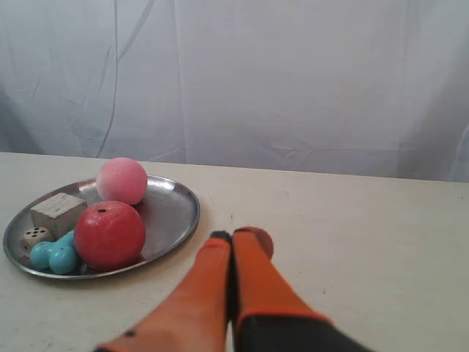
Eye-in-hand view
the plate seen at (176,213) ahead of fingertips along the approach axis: 38.3 centimeters
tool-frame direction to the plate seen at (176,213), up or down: down
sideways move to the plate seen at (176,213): 8.1 centimeters left
